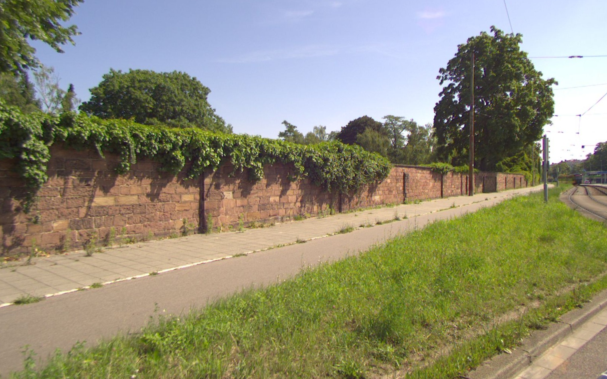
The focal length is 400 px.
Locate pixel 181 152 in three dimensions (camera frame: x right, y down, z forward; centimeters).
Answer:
(-284, -84, 919)

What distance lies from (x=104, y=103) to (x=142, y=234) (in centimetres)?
5315

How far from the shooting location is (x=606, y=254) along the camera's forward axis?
7.28 metres

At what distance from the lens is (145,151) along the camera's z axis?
833 centimetres

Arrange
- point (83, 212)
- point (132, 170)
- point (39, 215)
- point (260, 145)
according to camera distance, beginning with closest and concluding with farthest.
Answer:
point (39, 215) → point (83, 212) → point (132, 170) → point (260, 145)

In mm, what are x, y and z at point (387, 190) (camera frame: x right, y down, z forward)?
(4118, 39, 19709)

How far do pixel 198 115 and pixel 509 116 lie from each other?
39.3 m

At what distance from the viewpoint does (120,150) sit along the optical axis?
8.21 meters

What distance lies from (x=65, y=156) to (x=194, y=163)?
305 centimetres

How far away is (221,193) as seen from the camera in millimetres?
10625

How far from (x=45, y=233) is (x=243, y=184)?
17.2ft

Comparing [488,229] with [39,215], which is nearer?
[39,215]

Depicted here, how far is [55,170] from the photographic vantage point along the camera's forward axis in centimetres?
724

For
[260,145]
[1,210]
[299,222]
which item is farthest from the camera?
[299,222]

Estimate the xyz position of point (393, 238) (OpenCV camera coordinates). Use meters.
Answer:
(1.75, 0.91, 7.86)

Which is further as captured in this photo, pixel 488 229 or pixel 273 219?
pixel 273 219

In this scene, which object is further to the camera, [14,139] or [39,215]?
[39,215]

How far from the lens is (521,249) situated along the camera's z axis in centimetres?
757

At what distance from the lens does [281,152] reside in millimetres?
12275

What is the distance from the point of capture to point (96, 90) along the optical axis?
52084mm

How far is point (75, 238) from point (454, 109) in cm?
3871

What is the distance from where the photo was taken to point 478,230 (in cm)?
953

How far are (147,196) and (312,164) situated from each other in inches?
234
